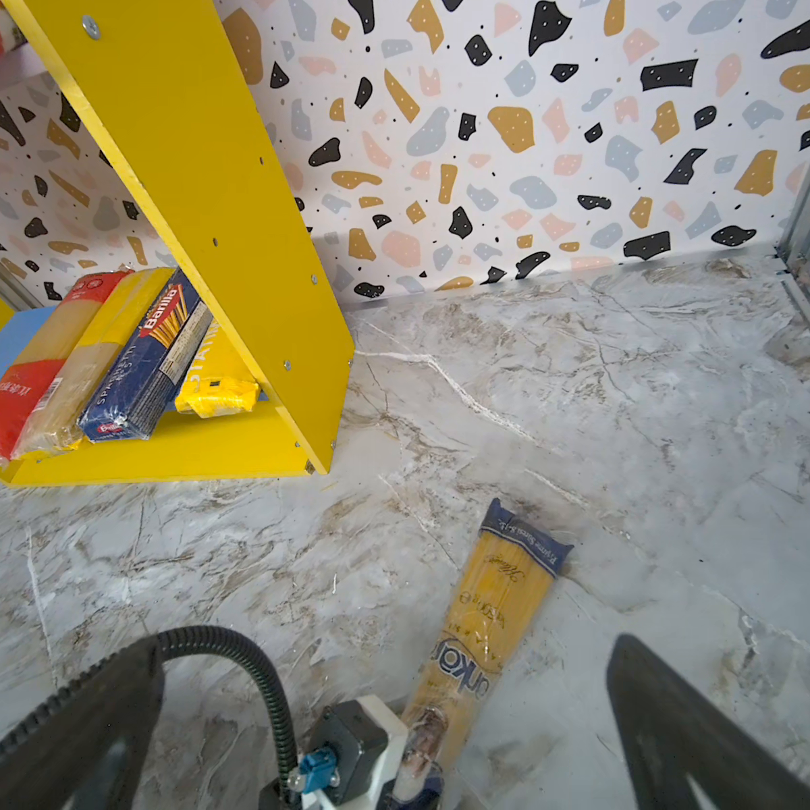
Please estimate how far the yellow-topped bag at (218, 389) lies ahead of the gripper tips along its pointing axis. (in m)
Approximately 0.303 m.
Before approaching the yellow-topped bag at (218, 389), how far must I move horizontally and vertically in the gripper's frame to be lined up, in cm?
Left 14.5 cm, then down 8.6 cm.
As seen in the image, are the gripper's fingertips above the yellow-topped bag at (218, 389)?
No.
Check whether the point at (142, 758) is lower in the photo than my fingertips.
Yes.
